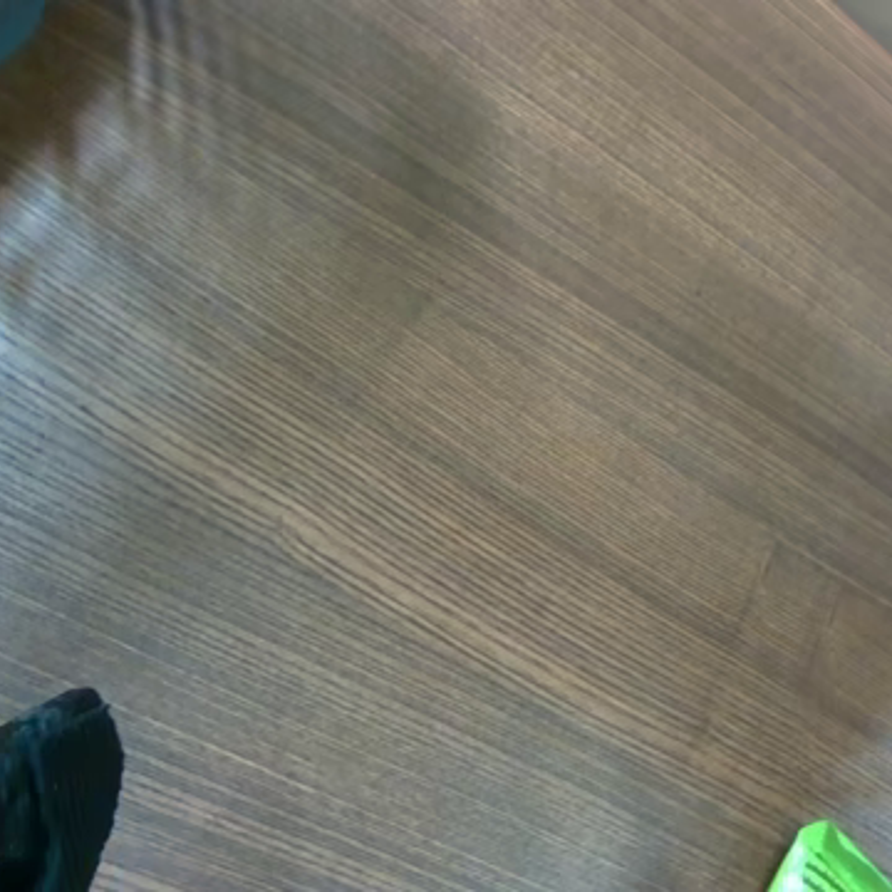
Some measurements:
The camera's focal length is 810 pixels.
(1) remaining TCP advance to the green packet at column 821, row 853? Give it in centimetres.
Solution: 11.2 cm
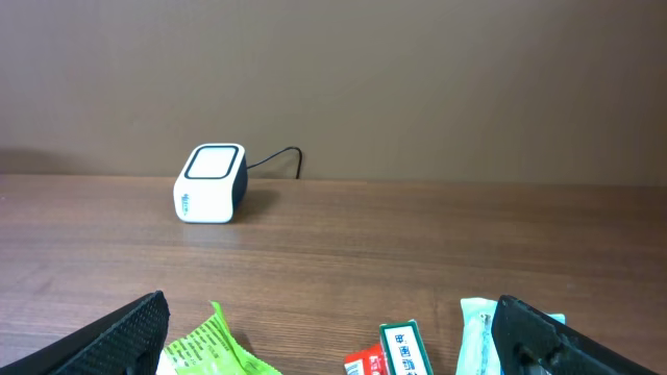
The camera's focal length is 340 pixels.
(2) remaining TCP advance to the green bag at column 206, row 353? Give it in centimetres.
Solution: 11.4 cm
